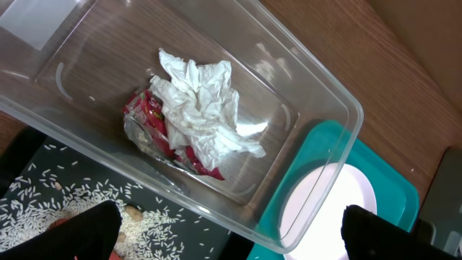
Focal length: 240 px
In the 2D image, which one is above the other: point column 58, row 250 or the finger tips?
The finger tips.
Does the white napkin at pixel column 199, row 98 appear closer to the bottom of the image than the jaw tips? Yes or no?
No.
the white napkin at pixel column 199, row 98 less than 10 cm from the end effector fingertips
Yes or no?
No.
